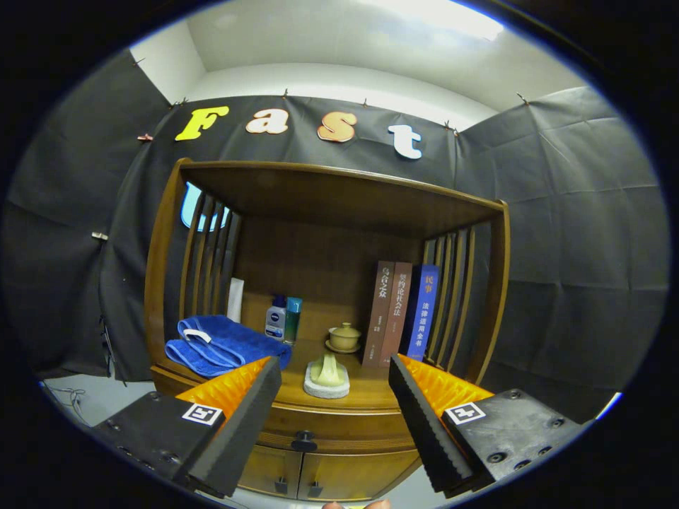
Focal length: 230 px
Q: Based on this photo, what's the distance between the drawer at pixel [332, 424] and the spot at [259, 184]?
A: Measured point to point, the drawer at pixel [332, 424] and the spot at [259, 184] are 45.9 centimetres apart.
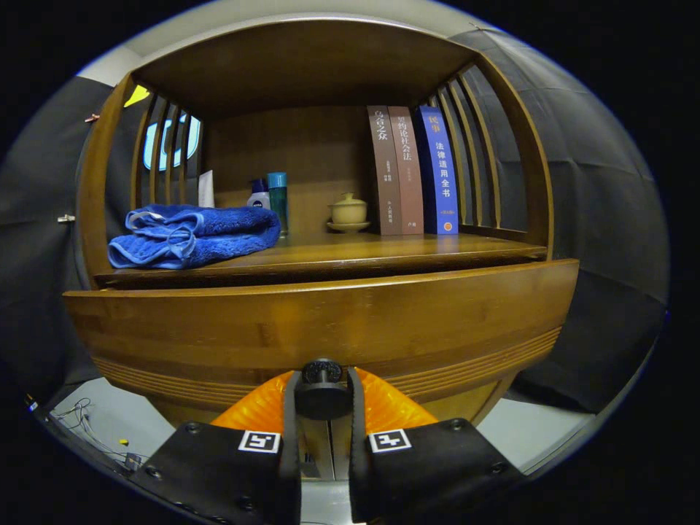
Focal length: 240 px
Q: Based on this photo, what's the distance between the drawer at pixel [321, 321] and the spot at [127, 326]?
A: Measured point to point, the drawer at pixel [321, 321] and the spot at [127, 326] are 15.6 centimetres apart.
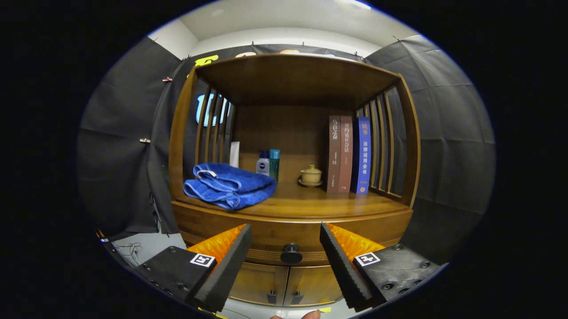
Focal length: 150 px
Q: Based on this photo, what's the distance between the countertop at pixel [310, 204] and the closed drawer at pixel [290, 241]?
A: Measured point to point, the countertop at pixel [310, 204] and the closed drawer at pixel [290, 241] are 11.5 centimetres apart.
